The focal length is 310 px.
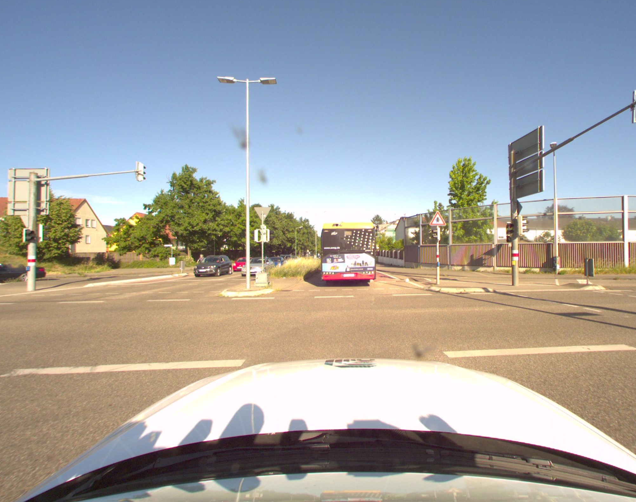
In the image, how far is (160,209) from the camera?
137ft

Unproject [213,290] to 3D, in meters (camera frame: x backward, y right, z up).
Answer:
(-15.32, -4.91, -1.85)

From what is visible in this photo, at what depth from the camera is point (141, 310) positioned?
9748 mm

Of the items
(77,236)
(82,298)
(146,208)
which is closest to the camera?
(82,298)

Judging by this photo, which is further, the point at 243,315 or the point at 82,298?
the point at 82,298

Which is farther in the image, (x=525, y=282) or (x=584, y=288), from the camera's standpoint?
(x=525, y=282)

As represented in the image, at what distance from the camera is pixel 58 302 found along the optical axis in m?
12.1

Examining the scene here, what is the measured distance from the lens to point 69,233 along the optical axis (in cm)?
2925

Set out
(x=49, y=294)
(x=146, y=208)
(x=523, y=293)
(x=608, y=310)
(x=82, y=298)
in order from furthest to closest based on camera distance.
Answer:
(x=146, y=208) → (x=49, y=294) → (x=82, y=298) → (x=523, y=293) → (x=608, y=310)

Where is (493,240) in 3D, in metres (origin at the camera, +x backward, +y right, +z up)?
(-23.12, 14.00, 0.82)

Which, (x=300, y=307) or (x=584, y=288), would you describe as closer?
(x=300, y=307)

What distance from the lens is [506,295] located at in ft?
34.8

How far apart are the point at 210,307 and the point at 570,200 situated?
23699mm

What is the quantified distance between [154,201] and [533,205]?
4195 cm

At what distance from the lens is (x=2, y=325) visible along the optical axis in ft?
26.7

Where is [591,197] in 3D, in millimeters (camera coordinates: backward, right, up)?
(-19326, 18809, 3632)

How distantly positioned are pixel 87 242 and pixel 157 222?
2310cm

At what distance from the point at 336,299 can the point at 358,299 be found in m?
0.80

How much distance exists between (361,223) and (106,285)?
15682mm

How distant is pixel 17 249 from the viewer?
27.8 m

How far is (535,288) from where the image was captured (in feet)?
40.5

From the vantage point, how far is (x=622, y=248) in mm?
18658

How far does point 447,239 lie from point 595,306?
19340 mm
